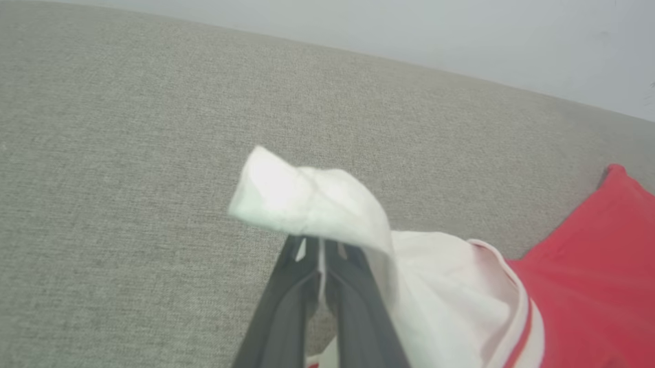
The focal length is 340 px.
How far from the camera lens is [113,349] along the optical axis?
145 mm

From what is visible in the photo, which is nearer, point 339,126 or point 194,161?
point 194,161

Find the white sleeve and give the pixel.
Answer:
(446, 299)

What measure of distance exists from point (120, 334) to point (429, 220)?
0.185 m

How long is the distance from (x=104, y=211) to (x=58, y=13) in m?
0.298

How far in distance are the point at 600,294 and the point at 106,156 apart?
0.337 metres

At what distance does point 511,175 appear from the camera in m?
0.286

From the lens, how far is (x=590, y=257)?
23.8 cm

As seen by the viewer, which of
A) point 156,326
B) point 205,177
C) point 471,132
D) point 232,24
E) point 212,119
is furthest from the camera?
point 232,24

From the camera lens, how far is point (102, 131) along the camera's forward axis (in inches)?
8.85

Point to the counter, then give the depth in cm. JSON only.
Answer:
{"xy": [67, 162], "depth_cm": 20.2}

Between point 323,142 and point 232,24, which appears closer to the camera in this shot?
point 323,142

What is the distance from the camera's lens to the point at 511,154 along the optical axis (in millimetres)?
310

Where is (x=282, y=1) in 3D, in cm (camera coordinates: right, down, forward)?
(-7.2, -28.6, 53.3)

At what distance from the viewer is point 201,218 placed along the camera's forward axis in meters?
0.194

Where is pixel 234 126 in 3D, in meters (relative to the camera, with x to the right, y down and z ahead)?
(-0.070, -0.043, 0.255)

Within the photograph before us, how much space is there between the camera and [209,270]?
0.176 meters

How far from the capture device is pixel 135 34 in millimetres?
338

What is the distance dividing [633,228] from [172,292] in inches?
13.71
